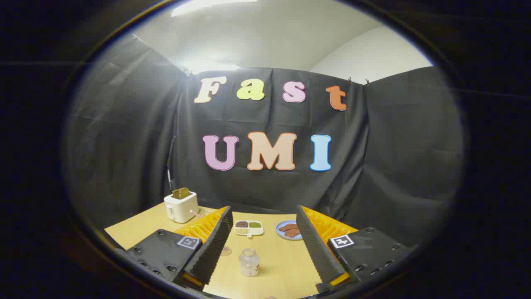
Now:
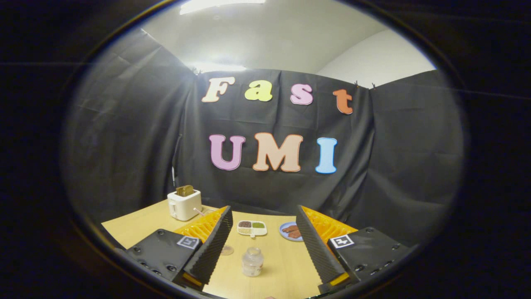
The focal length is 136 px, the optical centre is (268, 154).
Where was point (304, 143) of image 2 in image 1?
[297, 140]
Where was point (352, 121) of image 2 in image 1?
[346, 118]
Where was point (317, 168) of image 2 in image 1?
[311, 166]
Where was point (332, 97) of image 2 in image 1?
[326, 94]
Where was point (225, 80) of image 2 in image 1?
[216, 80]
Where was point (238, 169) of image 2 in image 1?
[233, 169]
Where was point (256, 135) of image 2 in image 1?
[249, 134]
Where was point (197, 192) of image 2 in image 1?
[193, 194]
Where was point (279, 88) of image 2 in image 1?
[271, 86]
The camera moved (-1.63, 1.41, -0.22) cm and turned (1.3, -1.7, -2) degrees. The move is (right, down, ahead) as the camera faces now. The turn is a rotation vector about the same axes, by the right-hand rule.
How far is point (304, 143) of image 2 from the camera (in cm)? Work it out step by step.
In image 1: (297, 140)
Lens distortion: small
Corrected for the turn = (297, 140) rotated by (-1.3, 1.7, 2) degrees = (302, 144)
Parallax in x = 302 - 304 = -2 px, too small to triangulate
Depth by eye: about 99.4 cm
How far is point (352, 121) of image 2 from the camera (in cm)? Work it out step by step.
In image 1: (346, 118)
Lens distortion: too large to triangulate
Depth by eye: about 96.5 cm
